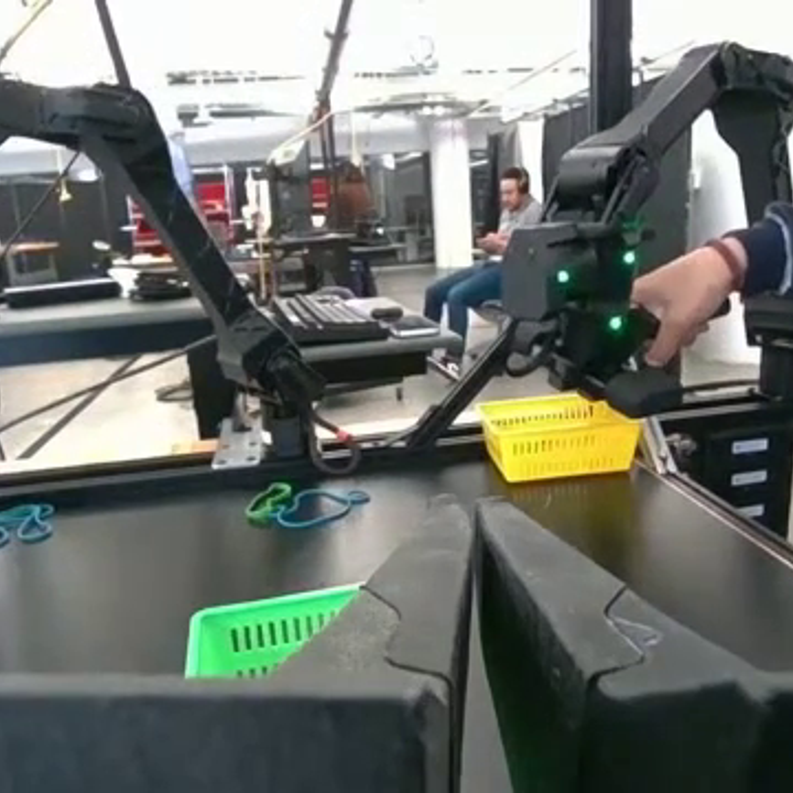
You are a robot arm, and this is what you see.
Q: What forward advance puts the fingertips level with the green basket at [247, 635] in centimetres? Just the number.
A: 23.8
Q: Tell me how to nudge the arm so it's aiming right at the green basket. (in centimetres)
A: left: 10.1 and down: 20.6
